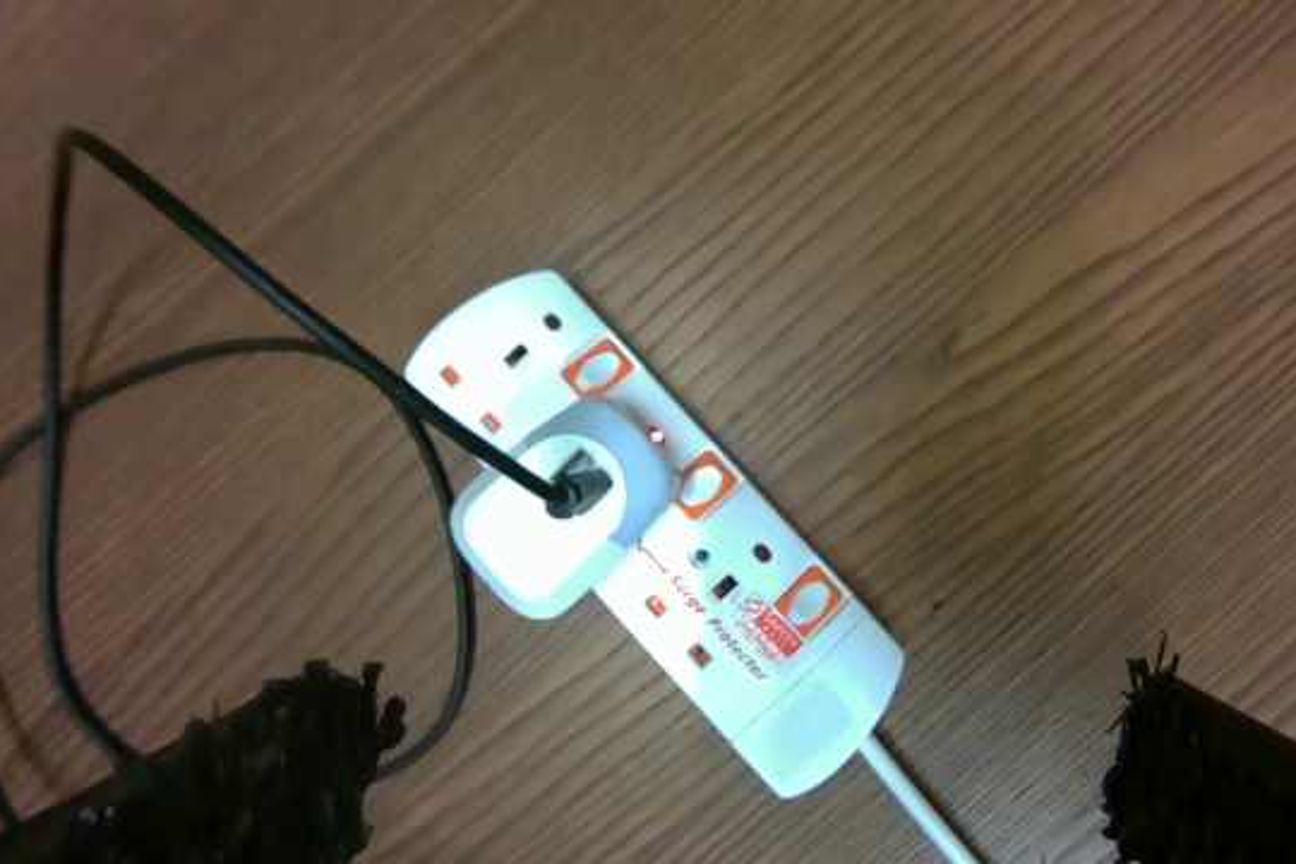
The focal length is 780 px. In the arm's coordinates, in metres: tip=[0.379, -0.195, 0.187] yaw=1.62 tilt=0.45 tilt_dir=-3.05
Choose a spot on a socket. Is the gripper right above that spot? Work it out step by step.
Socket: pixel (711, 598)
Going straight down, the gripper lands at: (768, 539)
Offset right in the picture: about -0.020 m
Offset up in the picture: about -0.020 m
Picture right, in the arm's axes = (cos(yaw), sin(yaw)) = (cos(1.62), sin(1.62)) = (-0.049, 0.999)
Picture up, in the arm's axes = (-sin(yaw), cos(yaw)) = (-0.999, -0.049)
Move = offset right * picture right + offset up * picture up = -0.020 * (-0.049, 0.999) + (-0.020) * (-0.999, -0.049) = (0.021, -0.019) m
Goal = tip + move = (0.379, -0.195) + (0.021, -0.019) = (0.400, -0.214) m
Length of the move = sqrt(0.021^2 + (-0.019)^2) = 0.028 m
Lined up (within 0.02 m)? 0.028 >= 0.02, so no
